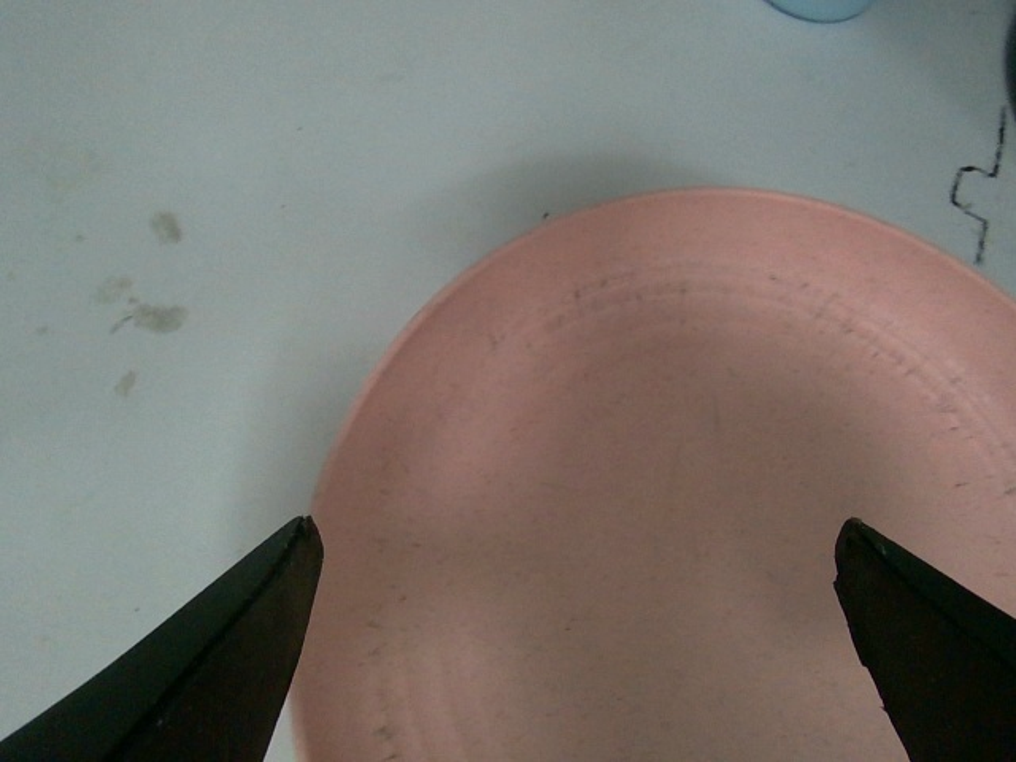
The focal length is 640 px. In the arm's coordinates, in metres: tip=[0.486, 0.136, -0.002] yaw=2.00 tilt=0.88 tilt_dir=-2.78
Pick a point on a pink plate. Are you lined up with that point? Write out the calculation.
Pink plate: pixel (594, 477)
Spot straight below the gripper: (514, 563)
Gap right in the image ≈ 0.022 m
Gap up in the image ≈ 0.023 m
Image right, in the arm's axes = (cos(yaw), sin(yaw)) = (cos(2.00), sin(2.00)) = (-0.416, 0.909)
Image up, in the arm's axes = (-sin(yaw), cos(yaw)) = (-0.909, -0.416)
Move = gap right * image right + gap up * image up = 0.022 * (-0.416, 0.909) + 0.023 * (-0.909, -0.416) = (-0.030, 0.010) m
Goal = tip + move = (0.486, 0.136) + (-0.030, 0.010) = (0.456, 0.146) m
Length of the move = sqrt((-0.030)^2 + 0.010^2) = 0.032 m
Lined up (within 0.02 m)? 0.032 >= 0.02, so no
